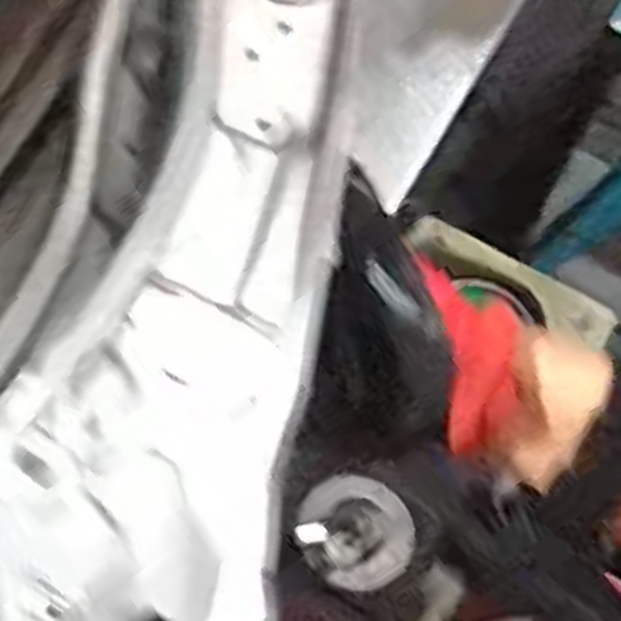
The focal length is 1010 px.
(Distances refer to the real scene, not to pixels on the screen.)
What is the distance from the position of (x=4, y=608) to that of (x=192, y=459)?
0.087m

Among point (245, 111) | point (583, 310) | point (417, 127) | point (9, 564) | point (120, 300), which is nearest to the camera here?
point (9, 564)

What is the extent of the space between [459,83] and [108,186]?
0.229 meters

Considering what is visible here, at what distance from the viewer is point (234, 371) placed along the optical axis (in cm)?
39.0

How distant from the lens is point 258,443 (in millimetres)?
383

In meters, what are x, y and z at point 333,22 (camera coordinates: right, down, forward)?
(0.009, -0.128, 0.461)

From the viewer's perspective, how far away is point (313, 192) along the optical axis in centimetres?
42.6

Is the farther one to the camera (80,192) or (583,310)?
(583,310)

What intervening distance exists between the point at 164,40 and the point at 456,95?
18.4 cm

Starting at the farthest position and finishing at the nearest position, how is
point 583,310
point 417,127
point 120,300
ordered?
point 583,310, point 417,127, point 120,300

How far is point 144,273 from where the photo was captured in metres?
0.394

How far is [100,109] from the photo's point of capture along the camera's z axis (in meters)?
0.453

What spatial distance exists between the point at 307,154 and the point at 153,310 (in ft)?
0.317

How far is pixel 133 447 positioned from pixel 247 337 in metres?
0.063

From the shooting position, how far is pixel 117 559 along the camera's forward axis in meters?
0.352

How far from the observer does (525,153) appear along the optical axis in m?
1.583

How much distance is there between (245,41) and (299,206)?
0.082 metres

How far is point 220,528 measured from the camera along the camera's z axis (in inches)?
14.55

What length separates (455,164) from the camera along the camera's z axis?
1613 millimetres

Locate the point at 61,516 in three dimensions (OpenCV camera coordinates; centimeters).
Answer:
(-8.8, 7.3, 34.9)

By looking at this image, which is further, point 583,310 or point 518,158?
point 518,158

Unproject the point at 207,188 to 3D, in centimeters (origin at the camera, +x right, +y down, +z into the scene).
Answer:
(-4.3, -5.0, 41.5)

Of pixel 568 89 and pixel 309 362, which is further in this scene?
pixel 568 89
